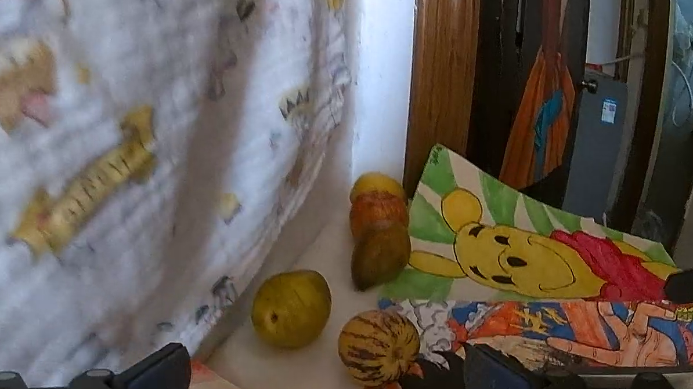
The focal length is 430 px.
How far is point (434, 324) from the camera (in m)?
0.34
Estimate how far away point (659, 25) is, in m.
1.53
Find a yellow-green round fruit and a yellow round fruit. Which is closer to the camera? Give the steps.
Yellow-green round fruit: pixel (293, 302), depth ≈ 29.0 cm
Yellow round fruit: pixel (376, 344), depth ≈ 25.8 cm
Compare the depths: 25.8 < 29.0
Closer: yellow round fruit
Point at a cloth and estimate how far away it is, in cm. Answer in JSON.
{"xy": [103, 69], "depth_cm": 12.2}
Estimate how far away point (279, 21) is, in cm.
25.0
